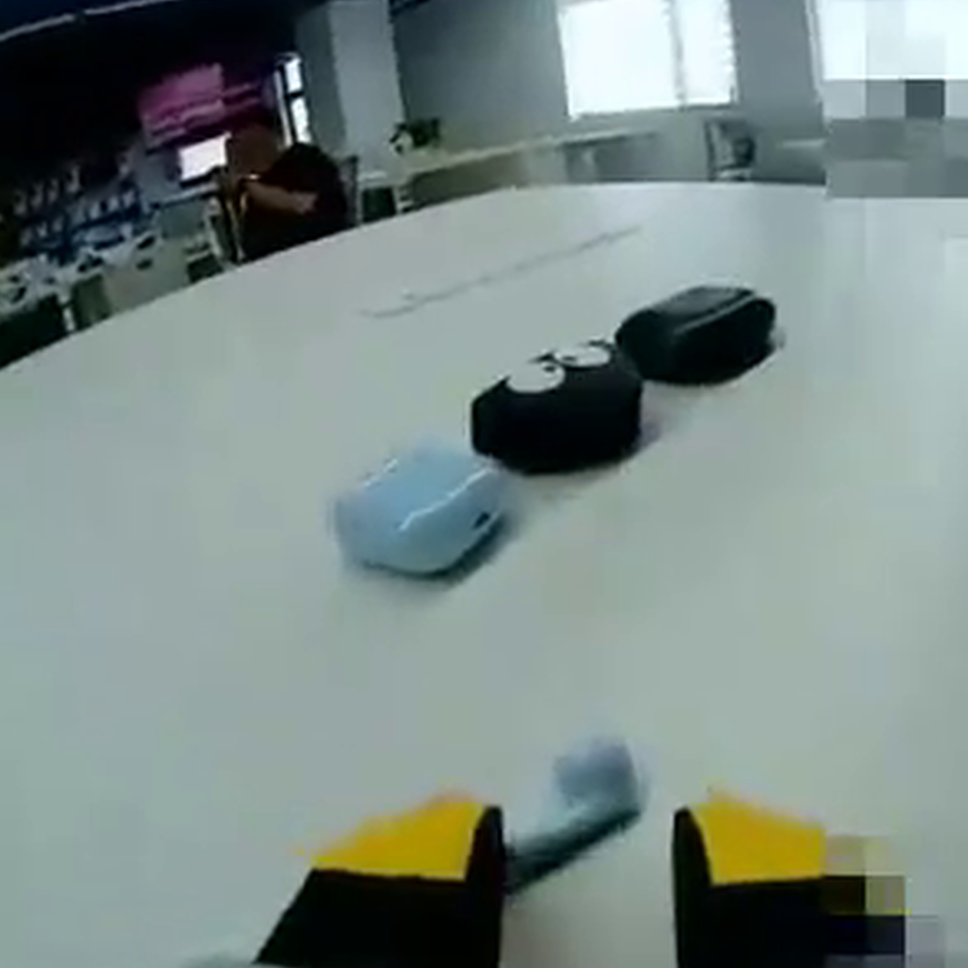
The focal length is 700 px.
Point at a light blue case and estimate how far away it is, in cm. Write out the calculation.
Location: (431, 500)
Edge pixels: (335, 510), (503, 510)
Apparent size = 503 - 335 = 168 px
Actual size ~ 5.2 cm
Depth = focal length * actual size / apparent size = 700 * 5.2 / 168 = 21.7 cm
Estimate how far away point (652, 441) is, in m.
0.265
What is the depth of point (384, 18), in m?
5.125
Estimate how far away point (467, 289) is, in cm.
52.9
